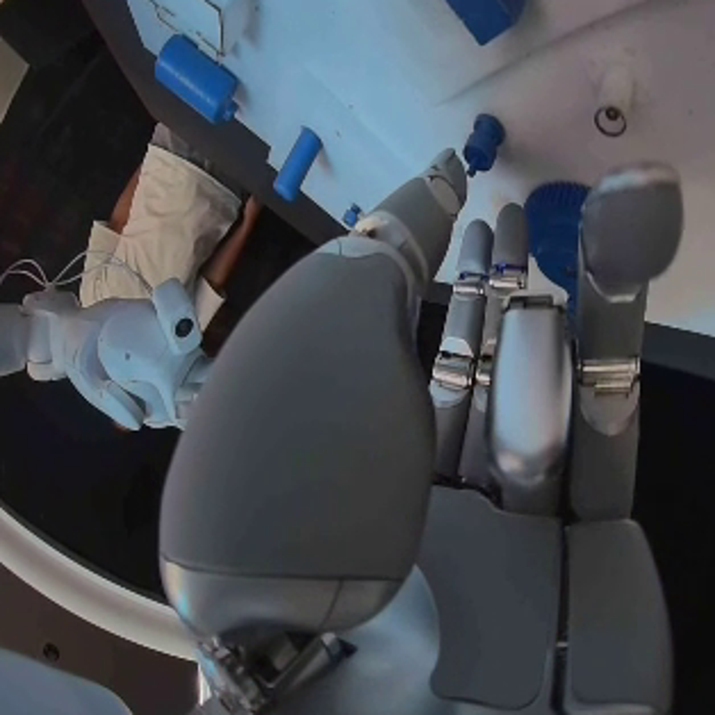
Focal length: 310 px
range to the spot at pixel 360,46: 0.106 metres
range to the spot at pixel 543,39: 0.056 metres
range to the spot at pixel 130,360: 0.271 metres
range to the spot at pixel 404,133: 0.148 metres
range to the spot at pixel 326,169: 0.217 metres
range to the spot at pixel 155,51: 0.202 metres
